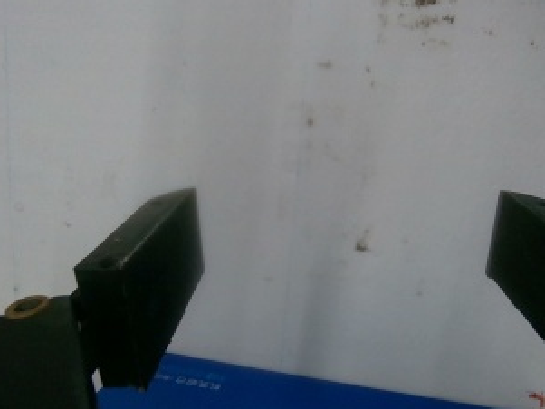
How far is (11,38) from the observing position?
24.4 centimetres

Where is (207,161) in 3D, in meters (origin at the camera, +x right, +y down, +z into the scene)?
(-0.037, -0.025, 0.232)

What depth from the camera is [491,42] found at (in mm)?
193

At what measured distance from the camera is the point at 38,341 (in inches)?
2.45

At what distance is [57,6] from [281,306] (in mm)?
219

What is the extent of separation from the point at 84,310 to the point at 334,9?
0.633 ft

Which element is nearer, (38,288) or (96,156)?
(96,156)

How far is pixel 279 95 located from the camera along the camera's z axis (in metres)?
0.218

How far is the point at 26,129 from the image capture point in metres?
0.251

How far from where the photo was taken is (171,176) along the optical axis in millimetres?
238

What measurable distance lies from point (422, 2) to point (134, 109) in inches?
6.70

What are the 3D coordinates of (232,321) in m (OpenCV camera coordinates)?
(-0.024, 0.071, 0.244)

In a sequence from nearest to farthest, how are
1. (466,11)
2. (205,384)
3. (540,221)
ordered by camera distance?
(540,221) → (466,11) → (205,384)

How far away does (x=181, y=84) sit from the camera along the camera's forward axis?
22.8 cm

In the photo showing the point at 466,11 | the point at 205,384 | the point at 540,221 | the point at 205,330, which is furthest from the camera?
the point at 205,330

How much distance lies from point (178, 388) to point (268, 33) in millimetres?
202

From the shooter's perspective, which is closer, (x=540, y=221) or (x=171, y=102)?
(x=540, y=221)

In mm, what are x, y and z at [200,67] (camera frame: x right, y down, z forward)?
(-40, -77, 225)

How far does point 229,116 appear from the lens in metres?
0.225

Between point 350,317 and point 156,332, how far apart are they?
0.168 metres

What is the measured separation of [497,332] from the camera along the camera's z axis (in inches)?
8.41

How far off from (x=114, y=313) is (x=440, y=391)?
220mm

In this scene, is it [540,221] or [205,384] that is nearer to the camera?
[540,221]
